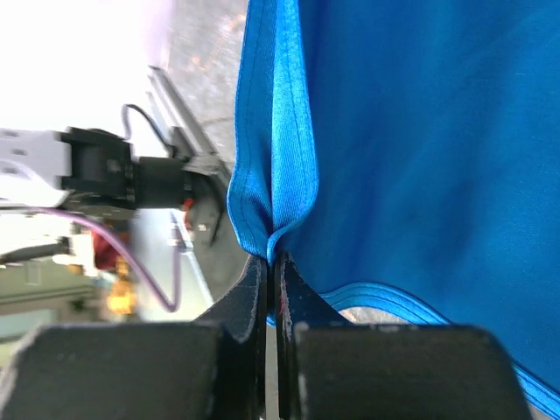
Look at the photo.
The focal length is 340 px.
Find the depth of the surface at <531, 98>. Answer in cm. Close to 12.8 centimeters.
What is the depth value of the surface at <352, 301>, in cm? Depth: 18.5 centimeters.
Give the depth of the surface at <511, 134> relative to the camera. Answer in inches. I'd say 5.3 inches.
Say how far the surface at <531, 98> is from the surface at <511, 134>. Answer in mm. It comes to 14 millimeters.
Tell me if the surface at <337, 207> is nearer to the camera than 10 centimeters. No
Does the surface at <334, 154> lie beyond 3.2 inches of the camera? Yes
